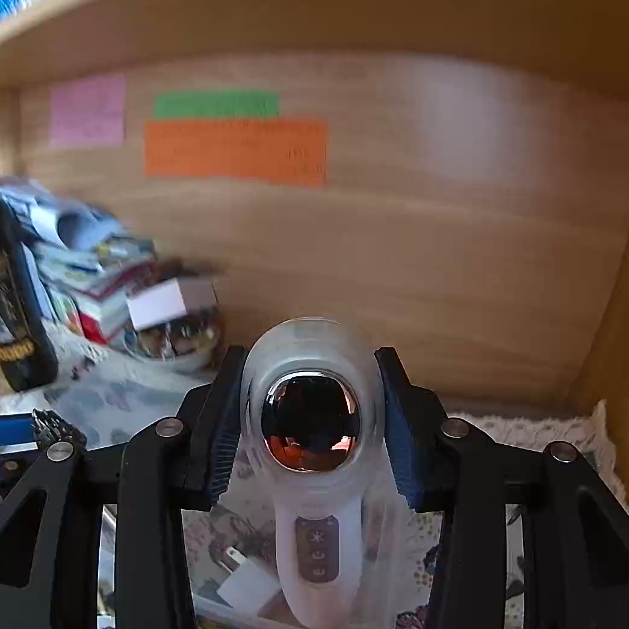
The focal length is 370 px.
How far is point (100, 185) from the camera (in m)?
0.405
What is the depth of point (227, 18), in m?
0.185
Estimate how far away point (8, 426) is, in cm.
14.3
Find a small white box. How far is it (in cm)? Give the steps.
Position in the image: (173, 299)
Opposite edges: (165, 281), (177, 318)
Span in pixels = sqrt((177 - 165)**2 + (318 - 281)**2) = 39 px
True span ~ 3.7 cm
Distance = focal length * true span / span in pixels = 370 * 3.7 / 39 = 35.1 cm
